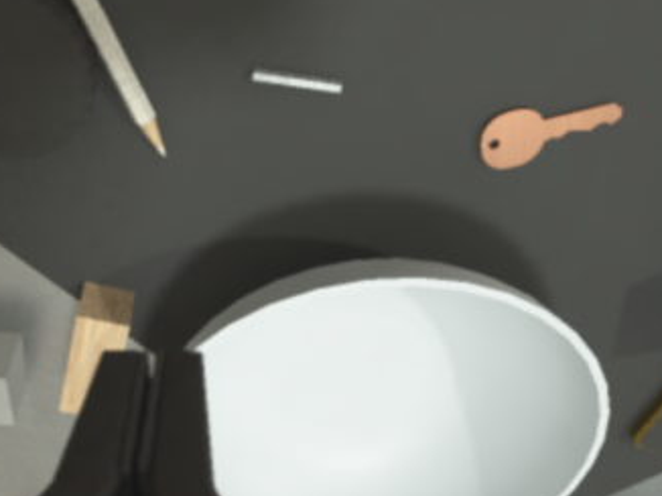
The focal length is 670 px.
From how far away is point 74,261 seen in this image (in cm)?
26.0

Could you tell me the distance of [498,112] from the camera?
25.2cm

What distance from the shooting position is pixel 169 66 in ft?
0.74

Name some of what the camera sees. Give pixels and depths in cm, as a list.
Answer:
- bowl (394, 417): 33.1 cm
- block (94, 336): 25.5 cm
- key (533, 131): 25.5 cm

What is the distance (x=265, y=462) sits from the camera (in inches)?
12.79

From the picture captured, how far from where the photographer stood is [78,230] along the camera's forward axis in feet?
0.83

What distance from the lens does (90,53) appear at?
8.25 inches
